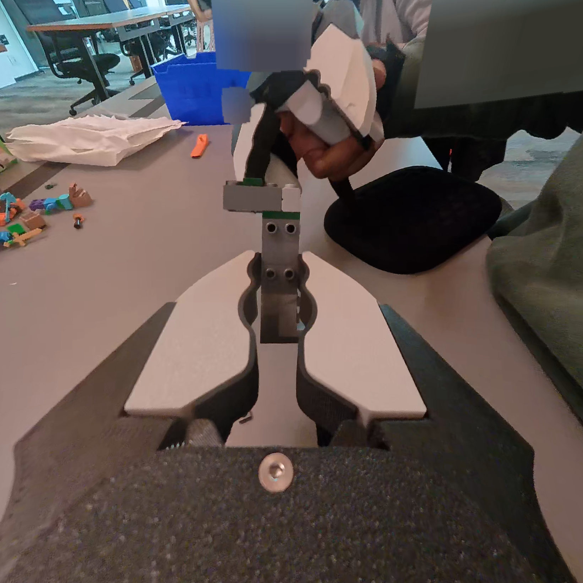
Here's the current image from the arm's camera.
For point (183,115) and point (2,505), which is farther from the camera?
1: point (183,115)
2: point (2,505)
1
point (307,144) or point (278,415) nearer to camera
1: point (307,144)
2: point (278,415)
2
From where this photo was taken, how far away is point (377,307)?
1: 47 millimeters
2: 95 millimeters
2
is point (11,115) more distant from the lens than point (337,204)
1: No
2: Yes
2
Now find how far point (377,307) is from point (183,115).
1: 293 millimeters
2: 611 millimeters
2
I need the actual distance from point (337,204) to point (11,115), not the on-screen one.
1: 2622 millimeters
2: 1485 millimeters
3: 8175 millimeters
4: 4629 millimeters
4
